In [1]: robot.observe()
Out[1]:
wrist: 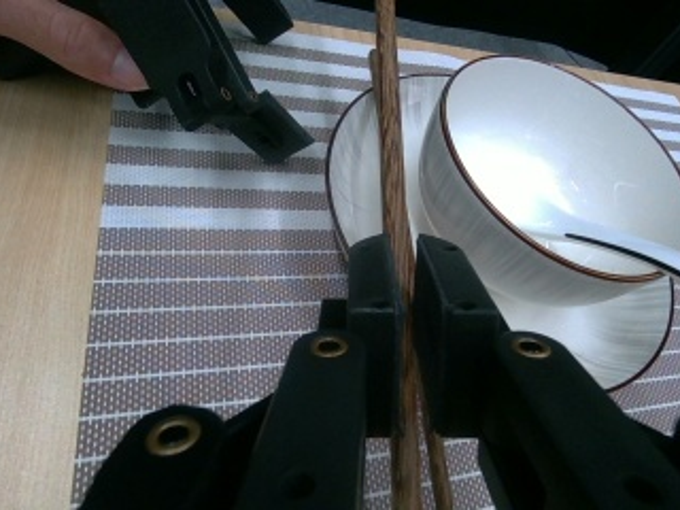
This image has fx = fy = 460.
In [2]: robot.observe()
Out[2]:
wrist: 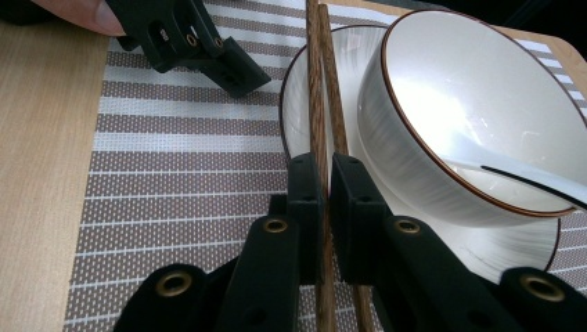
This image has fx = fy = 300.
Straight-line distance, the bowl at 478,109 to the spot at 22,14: 0.258 m.
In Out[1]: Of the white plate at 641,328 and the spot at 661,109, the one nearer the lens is the white plate at 641,328.
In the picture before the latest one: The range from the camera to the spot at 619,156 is 0.206 m.
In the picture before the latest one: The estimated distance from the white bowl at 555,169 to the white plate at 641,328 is 0.084 m.
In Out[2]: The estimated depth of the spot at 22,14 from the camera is 0.162 m.
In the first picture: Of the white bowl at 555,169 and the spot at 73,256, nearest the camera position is the spot at 73,256.
